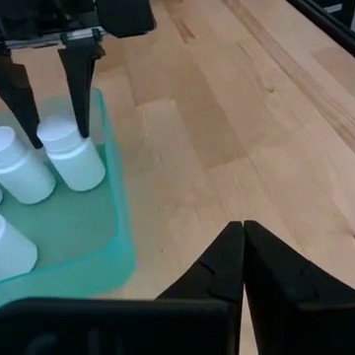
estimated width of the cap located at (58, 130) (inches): 1.2
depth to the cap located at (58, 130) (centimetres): 26.6
